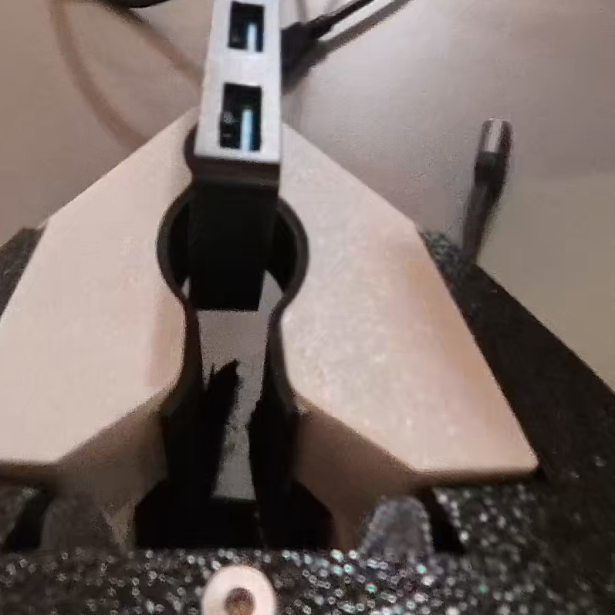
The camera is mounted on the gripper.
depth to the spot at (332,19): 224 millimeters
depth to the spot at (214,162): 79 millimeters
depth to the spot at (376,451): 71 millimeters
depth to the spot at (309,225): 97 millimeters
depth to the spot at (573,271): 197 millimeters
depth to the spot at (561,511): 69 millimeters
